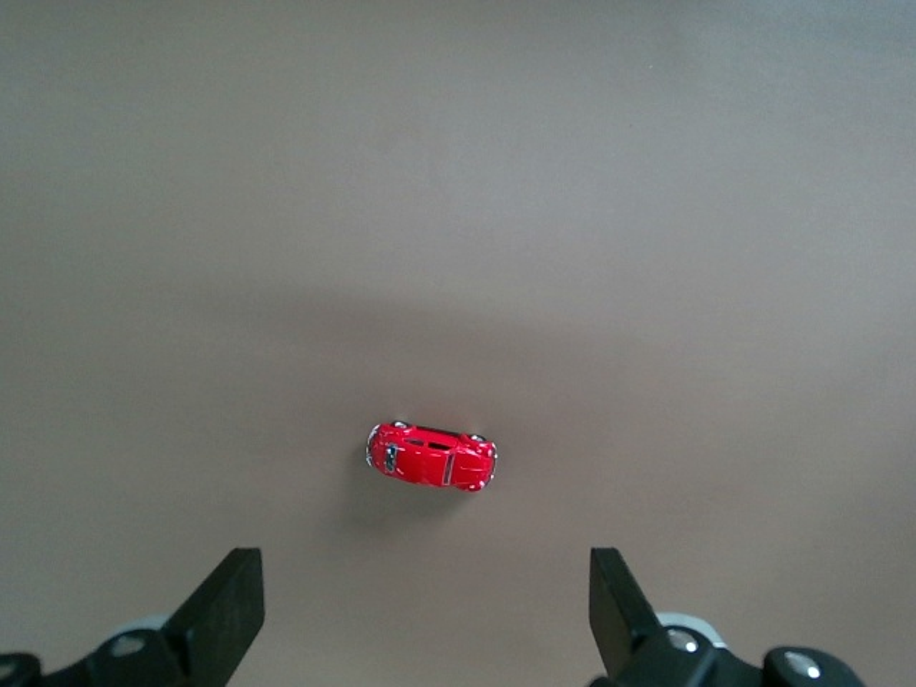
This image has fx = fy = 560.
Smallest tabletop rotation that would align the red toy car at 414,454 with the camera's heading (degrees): 80°
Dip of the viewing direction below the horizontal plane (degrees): 80°
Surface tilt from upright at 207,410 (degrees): 90°
